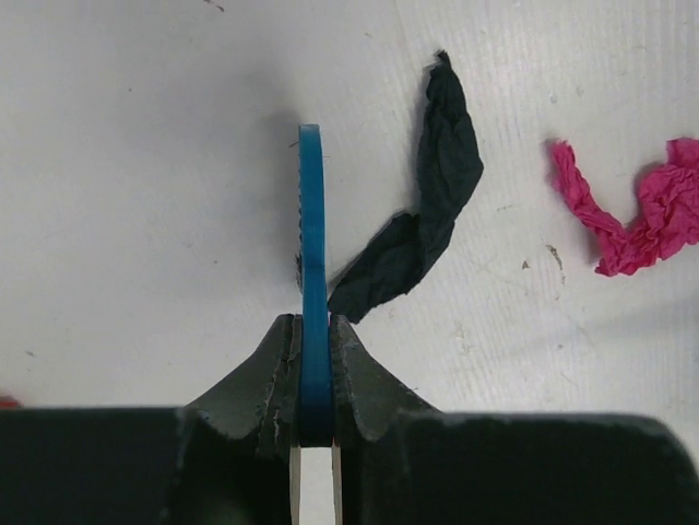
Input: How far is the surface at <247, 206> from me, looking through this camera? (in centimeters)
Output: Somewhere near 24.9 cm.
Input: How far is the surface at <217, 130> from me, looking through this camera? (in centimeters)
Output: Approximately 23.3 cm.
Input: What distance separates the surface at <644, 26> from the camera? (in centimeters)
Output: Roughly 21.7 cm from the viewpoint.
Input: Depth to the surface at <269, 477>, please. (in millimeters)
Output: Around 70 mm.
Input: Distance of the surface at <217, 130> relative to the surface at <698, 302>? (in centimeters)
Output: It comes to 28.0 cm.
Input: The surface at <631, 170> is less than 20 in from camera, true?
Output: Yes.
